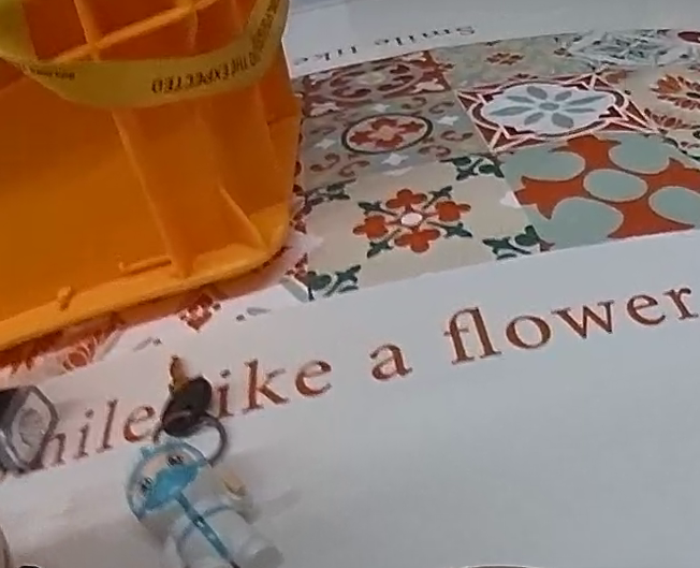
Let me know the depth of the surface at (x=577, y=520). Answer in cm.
15.5 centimetres
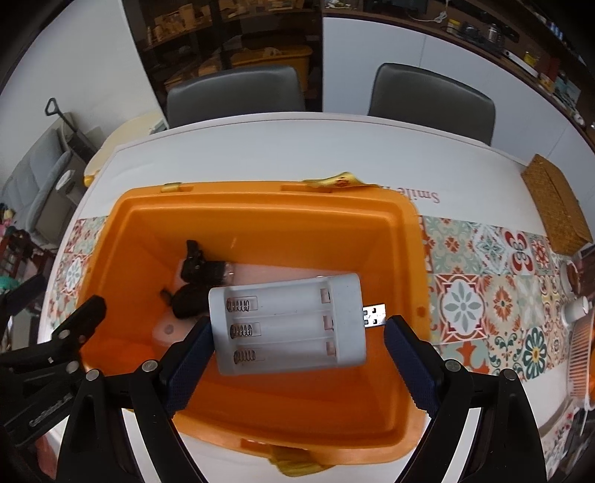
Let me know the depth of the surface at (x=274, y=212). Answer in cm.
18.6 centimetres
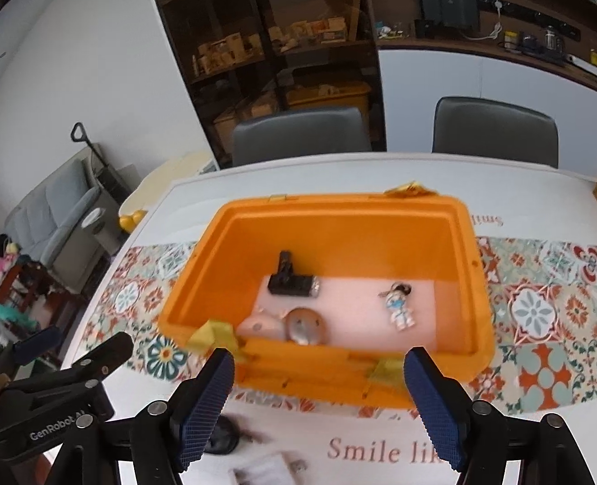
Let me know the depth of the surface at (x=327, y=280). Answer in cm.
39.6 centimetres
